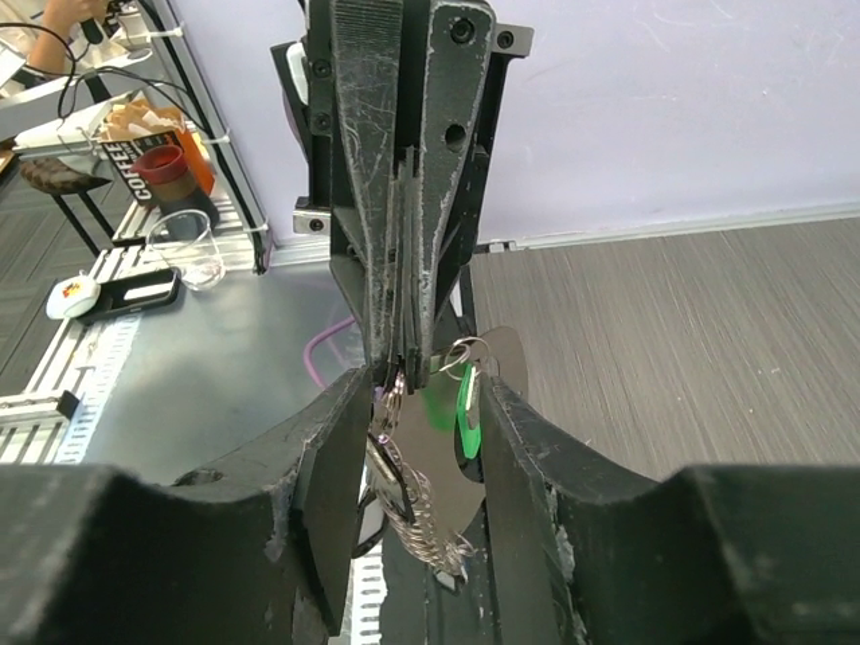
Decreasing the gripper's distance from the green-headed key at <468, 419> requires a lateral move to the right.
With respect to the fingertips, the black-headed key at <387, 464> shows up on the left side of the frame.
